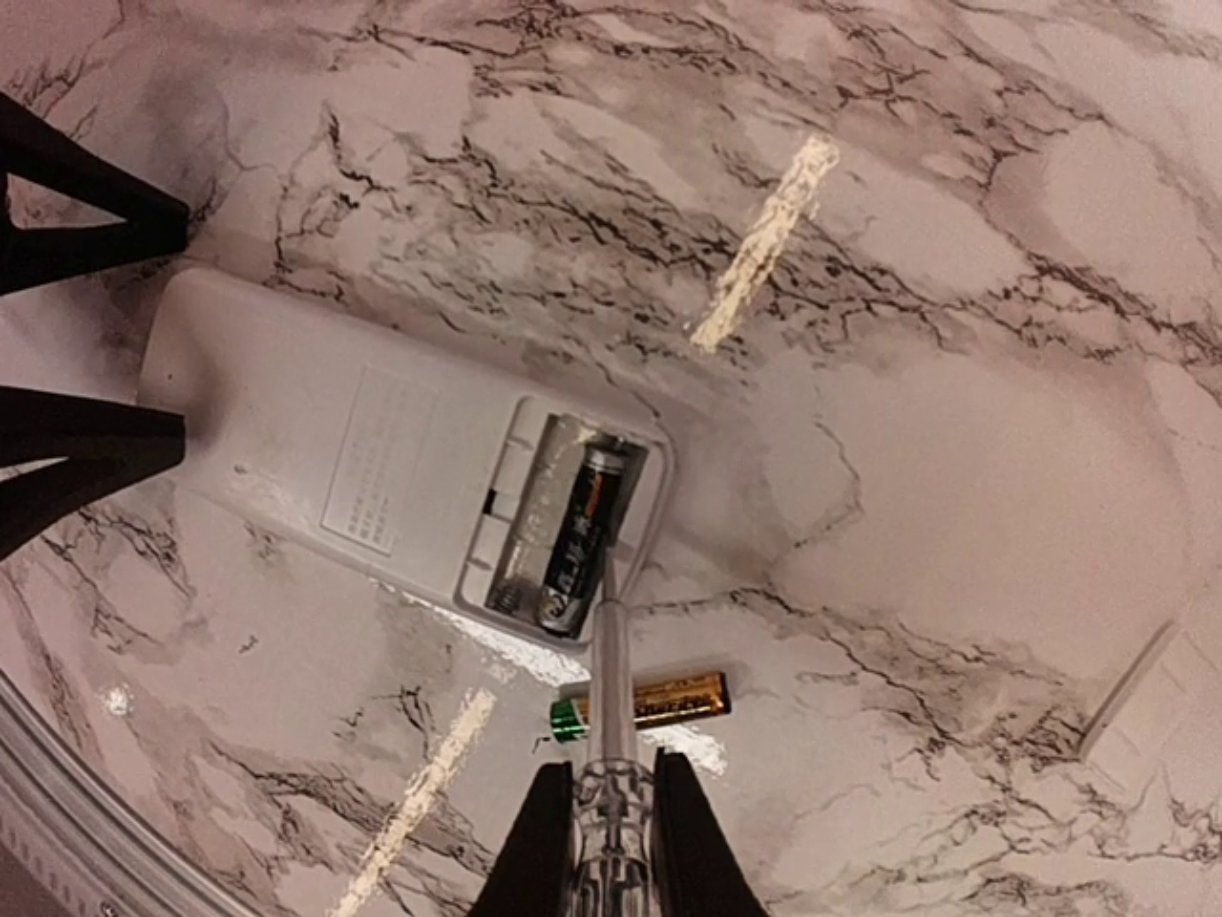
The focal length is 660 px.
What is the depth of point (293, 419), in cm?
13.8
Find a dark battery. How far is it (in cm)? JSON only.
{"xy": [569, 581], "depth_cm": 13.7}
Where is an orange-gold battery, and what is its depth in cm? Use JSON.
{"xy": [673, 702], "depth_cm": 14.2}
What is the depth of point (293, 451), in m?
0.139
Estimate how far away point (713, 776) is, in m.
0.152
